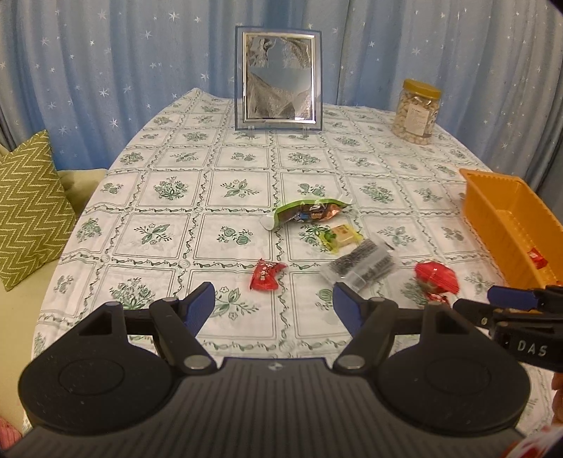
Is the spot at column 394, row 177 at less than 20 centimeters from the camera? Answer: no
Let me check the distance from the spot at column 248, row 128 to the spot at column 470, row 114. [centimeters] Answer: about 90.7 centimeters
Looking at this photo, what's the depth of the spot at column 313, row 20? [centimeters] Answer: about 53.7 centimeters
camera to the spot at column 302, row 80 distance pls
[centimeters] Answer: about 46.4 centimeters
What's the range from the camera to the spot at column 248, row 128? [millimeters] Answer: about 484 millimeters
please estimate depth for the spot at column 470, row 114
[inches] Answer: about 29.9 inches
